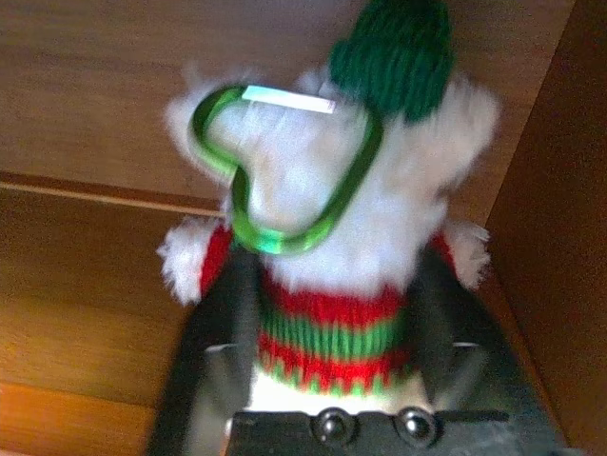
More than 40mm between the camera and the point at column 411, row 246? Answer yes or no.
Yes

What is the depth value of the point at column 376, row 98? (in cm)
Looks like 7.5cm.

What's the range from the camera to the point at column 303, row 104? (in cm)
Roughly 7.9cm from the viewpoint.

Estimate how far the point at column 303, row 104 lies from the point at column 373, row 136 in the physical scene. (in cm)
Best guess: 1.6cm.

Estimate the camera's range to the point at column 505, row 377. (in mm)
Depth: 66mm.

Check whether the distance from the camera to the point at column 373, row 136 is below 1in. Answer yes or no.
No

